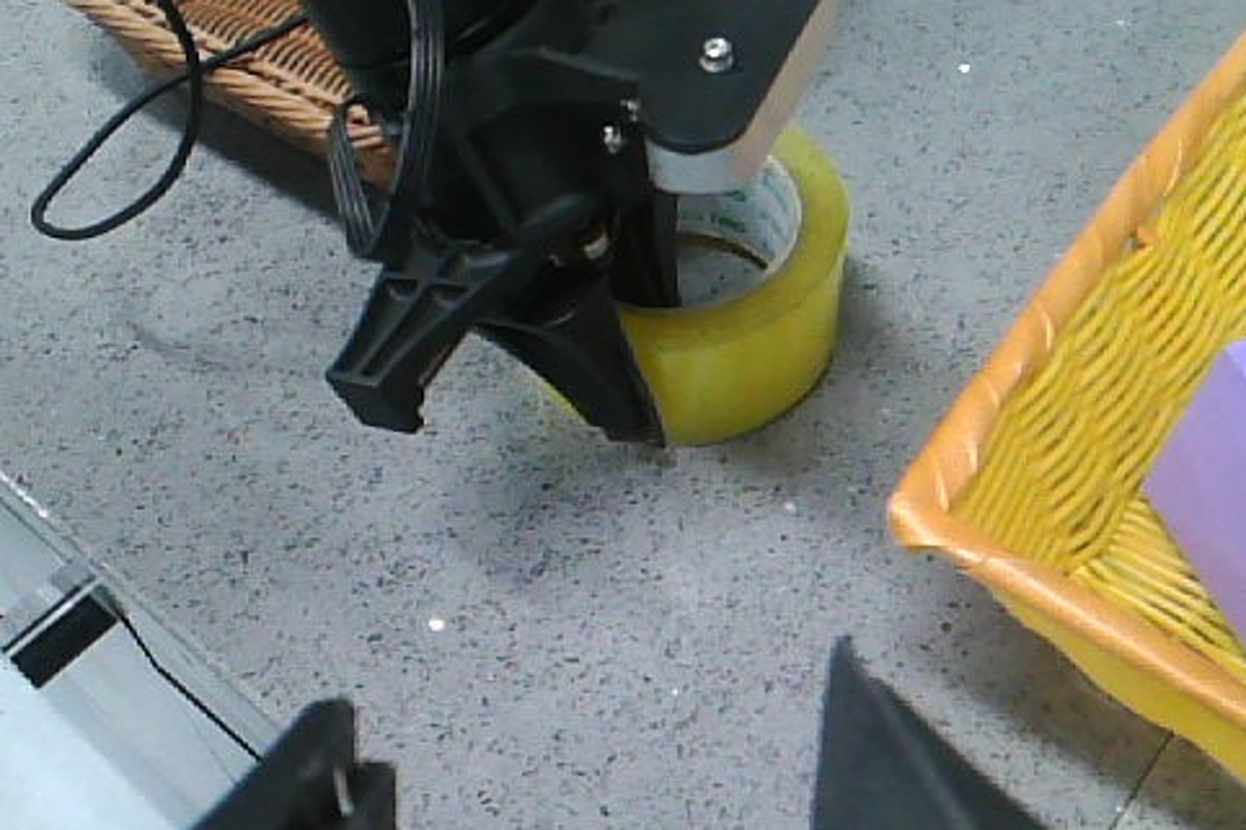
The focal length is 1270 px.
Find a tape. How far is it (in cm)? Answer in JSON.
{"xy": [725, 363], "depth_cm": 37.6}
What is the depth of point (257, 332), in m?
0.453
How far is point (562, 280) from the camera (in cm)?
33.9
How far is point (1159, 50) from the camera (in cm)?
51.8
